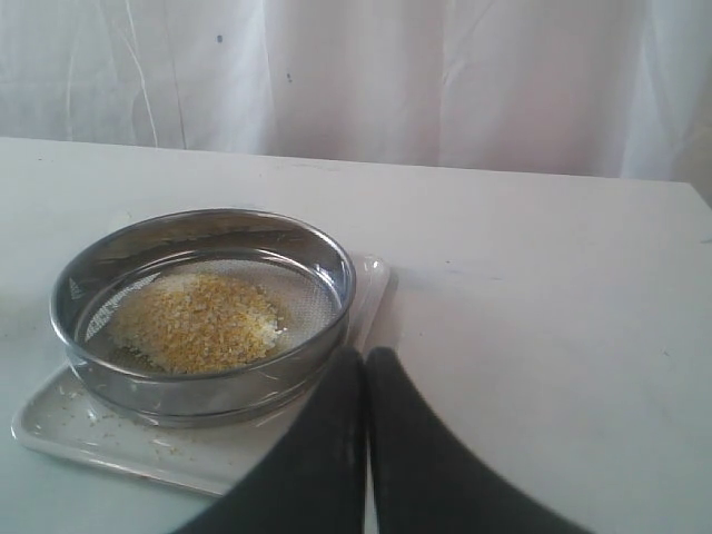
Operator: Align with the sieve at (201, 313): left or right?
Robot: Left.
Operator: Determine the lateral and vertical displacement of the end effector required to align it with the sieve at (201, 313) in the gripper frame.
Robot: 0.106 meters left, then 0.105 meters down.
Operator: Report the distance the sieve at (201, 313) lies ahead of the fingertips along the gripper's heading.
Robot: 0.244 meters.
